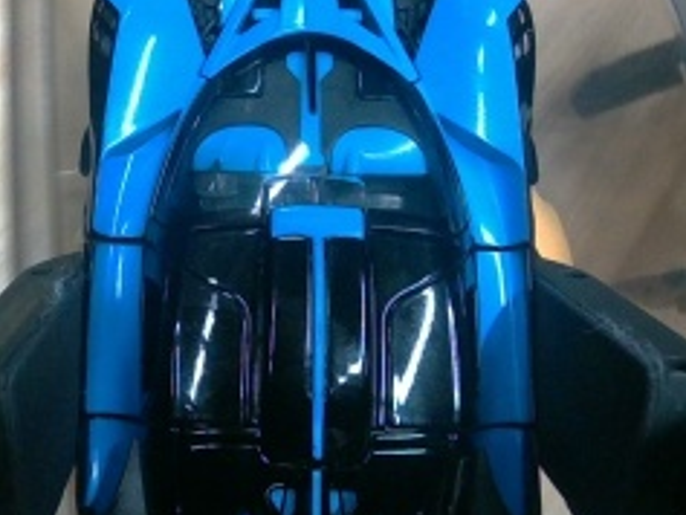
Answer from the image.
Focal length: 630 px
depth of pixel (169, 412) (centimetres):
7.7
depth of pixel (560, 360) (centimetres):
8.6
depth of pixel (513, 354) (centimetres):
8.6
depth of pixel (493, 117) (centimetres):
9.1
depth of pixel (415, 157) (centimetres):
8.8
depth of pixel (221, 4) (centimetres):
8.9
